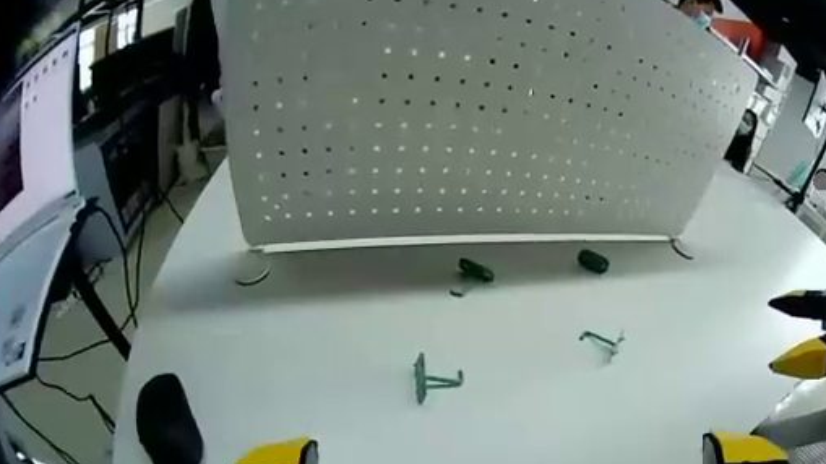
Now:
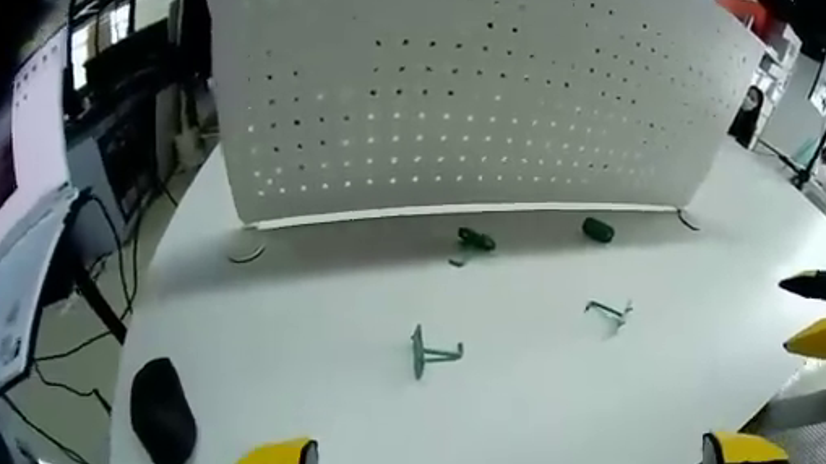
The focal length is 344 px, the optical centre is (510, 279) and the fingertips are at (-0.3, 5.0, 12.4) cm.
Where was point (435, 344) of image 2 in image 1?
[437, 371]
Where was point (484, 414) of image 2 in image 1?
[483, 438]
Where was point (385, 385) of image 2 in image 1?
[387, 409]
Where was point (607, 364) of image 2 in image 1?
[602, 391]
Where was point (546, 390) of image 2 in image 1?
[542, 416]
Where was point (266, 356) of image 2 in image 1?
[273, 377]
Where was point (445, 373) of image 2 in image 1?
[446, 399]
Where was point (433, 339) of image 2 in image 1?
[434, 367]
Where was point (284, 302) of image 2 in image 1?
[290, 326]
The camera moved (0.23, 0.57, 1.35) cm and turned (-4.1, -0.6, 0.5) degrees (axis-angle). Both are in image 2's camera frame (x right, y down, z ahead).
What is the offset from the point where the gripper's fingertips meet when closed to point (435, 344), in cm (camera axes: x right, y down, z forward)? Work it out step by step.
Match in image 1: (437, 371)
Lens distortion: small
With the camera's turn undone = (437, 371) rotated by (4.1, 0.6, -0.5) degrees = (443, 346)
Parallax in x = 443 - 435 = 8 px, too small to triangulate
Depth ≈ 28.6 cm
Right of the camera ≈ -6.4 cm
Down from the camera ≈ 5.6 cm
Offset = (right, down, depth) - fingertips = (-6.4, 5.6, 28.6) - (-0.3, 5.0, 12.4) = (-6.1, 0.6, 16.2) cm
Between the fingers? no
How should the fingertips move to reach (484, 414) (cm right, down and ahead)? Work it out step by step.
Match in image 1: (483, 438)
Lens distortion: small
With the camera's turn undone = (483, 438) rotated by (4.1, 0.6, -0.5) degrees = (489, 409)
Parallax in x = 489 - 484 = 5 px, too small to triangulate
Depth ≈ 25.3 cm
Right of the camera ≈ -2.0 cm
Down from the camera ≈ 10.5 cm
Offset = (right, down, depth) - fingertips = (-2.0, 10.5, 25.3) - (-0.3, 5.0, 12.4) = (-1.7, 5.5, 12.9) cm
Between the fingers? no
